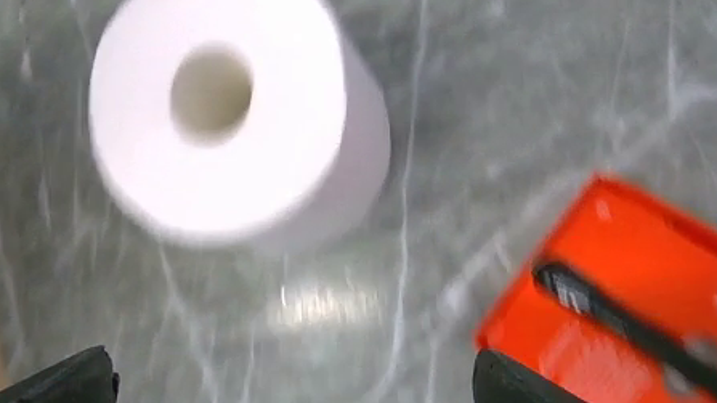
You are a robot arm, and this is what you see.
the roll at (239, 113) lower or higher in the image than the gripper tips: Higher.
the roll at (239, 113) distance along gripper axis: 12.9 centimetres.
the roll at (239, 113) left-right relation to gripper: Left.
